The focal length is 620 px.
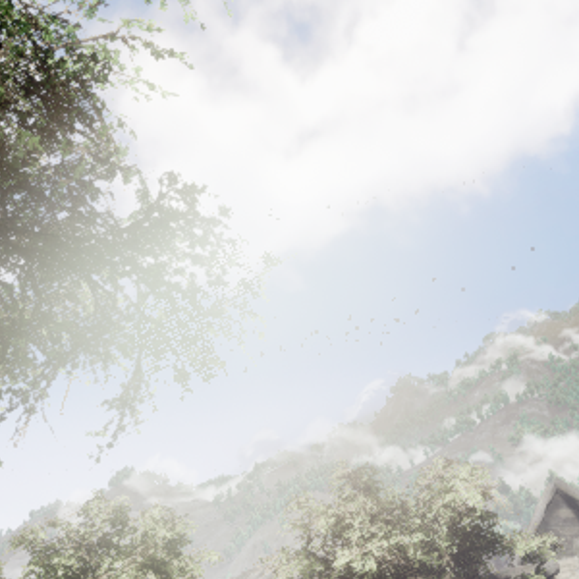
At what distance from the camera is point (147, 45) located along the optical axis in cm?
467

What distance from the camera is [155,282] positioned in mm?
3418

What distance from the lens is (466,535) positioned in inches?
787

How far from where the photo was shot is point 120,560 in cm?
1781

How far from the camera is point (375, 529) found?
20022 mm

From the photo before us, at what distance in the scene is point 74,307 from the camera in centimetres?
787

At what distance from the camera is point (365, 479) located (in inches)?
896

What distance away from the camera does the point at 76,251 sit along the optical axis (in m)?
4.04
